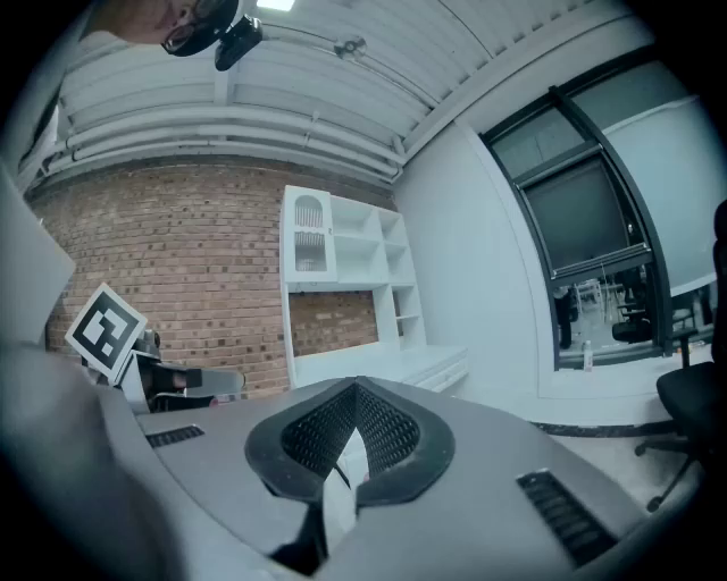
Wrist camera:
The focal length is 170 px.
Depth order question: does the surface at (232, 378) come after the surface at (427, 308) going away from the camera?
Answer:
no
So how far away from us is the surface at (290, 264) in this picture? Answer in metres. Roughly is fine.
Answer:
~0.9 m
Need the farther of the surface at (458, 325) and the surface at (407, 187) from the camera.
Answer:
the surface at (407, 187)
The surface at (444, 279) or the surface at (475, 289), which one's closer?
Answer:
the surface at (475, 289)
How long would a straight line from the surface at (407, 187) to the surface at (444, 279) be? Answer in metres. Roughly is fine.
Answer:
~1.1 m
